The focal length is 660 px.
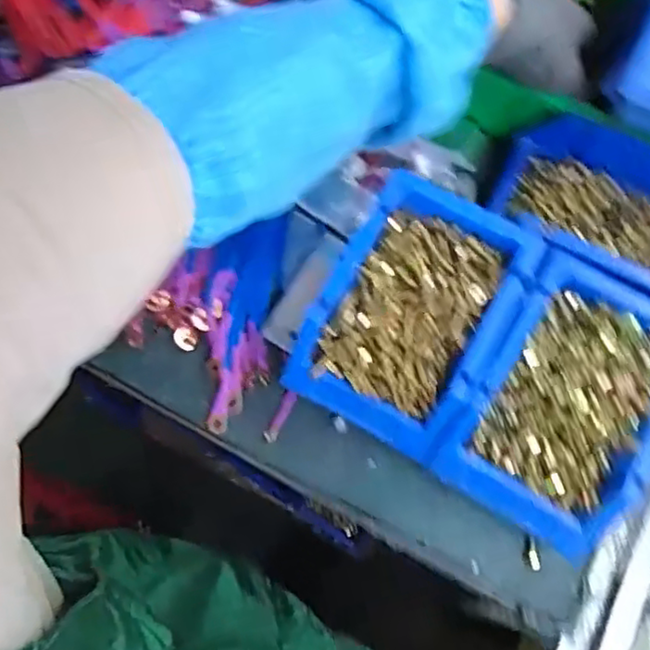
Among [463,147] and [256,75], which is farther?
[463,147]

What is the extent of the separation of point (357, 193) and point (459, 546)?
10.17 inches

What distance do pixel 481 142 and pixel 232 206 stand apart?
11.35 inches

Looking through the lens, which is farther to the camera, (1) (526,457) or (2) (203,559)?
(2) (203,559)

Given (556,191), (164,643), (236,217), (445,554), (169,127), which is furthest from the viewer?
(556,191)

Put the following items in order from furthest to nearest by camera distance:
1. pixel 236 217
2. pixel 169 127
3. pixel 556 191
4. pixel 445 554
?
pixel 556 191
pixel 445 554
pixel 236 217
pixel 169 127

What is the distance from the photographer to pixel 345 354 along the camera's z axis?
422 mm

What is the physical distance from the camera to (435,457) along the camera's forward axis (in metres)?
0.41

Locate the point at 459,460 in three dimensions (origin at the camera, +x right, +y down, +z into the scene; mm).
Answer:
(83, 83, 407)

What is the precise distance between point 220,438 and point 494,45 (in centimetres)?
30.5

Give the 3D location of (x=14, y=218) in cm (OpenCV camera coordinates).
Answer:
(-10.1, -3.5, 21.6)

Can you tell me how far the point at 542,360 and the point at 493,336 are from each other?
33 mm

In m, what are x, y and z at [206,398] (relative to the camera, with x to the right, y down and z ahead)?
(-0.081, 0.050, 0.448)

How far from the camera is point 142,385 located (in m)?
0.45

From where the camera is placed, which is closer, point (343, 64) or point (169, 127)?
point (169, 127)

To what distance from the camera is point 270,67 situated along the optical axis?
11.40 inches

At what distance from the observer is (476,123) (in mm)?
503

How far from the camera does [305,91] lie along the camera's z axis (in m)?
0.30

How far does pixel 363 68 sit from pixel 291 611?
17.21 inches

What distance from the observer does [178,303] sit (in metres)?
0.46

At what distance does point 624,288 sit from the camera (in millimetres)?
409

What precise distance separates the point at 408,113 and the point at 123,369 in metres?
0.25

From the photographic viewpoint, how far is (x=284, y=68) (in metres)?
0.29
